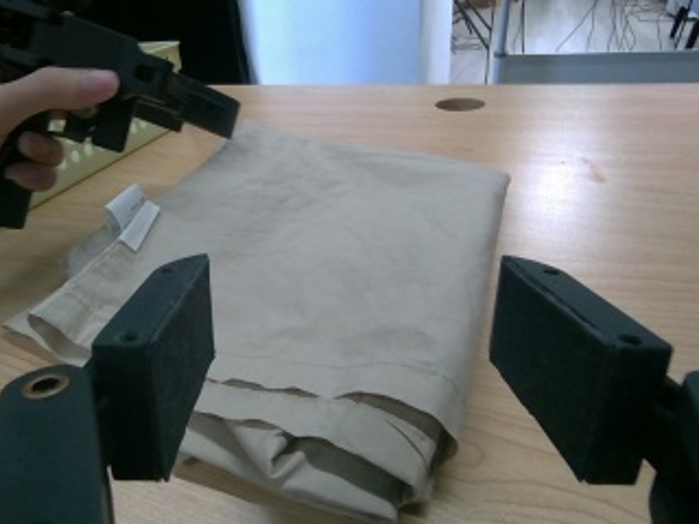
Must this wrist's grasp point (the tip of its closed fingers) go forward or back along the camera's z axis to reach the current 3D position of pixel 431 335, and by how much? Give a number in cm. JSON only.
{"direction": "forward", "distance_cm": 5.3}

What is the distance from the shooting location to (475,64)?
3.344 metres

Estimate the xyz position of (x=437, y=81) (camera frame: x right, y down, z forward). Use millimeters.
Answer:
(389, -801, 2144)

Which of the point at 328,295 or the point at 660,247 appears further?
the point at 660,247

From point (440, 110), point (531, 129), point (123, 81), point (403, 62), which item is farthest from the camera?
point (403, 62)

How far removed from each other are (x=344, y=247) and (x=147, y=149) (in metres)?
0.305

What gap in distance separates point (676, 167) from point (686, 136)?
66mm

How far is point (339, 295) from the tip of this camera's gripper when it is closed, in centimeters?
8.9

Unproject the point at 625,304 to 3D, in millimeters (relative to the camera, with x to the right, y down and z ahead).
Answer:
(122, 19, 220)

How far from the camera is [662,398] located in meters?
0.072

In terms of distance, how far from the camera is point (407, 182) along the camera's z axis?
0.281 m

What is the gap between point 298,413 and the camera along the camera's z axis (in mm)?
138

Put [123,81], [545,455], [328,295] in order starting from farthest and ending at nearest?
[123,81] → [328,295] → [545,455]

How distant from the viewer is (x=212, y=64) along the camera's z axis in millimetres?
1602

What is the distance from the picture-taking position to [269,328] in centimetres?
19.1

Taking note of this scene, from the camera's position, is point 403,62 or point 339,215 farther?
point 403,62

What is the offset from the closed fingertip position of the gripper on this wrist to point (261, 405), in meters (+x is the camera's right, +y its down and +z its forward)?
(-0.027, 0.038, 0.033)

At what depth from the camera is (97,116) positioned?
24.5 centimetres

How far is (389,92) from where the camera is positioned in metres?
0.558

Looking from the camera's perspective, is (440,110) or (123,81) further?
(440,110)

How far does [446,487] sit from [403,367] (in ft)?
0.132

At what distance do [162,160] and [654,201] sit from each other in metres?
0.374

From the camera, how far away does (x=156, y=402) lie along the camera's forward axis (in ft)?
0.224

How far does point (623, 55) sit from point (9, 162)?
1950mm

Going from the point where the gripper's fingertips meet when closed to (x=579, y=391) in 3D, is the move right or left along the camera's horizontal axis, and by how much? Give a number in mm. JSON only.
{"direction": "right", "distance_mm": 36}

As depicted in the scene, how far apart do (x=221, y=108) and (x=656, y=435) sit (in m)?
0.267

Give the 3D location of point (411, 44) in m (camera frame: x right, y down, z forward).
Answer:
(0.225, -0.795, 1.754)
